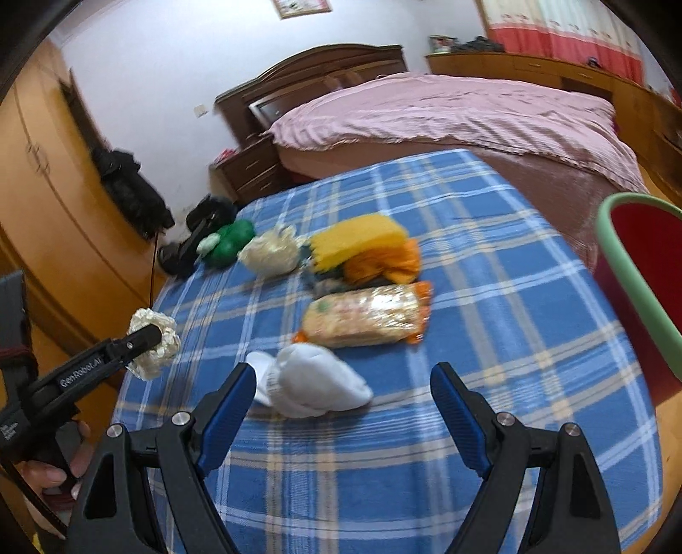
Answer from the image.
estimated depth of pixel <358, 93>:
152.7 cm
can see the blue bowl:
False
yellow sponge pixel:
<358, 241>
pixel <203, 262> camera depth:
38.5 cm
snack wrapper (x, y):
<367, 318>
depth at the white crumpled tissue located at <313, 386>:
13.3 cm
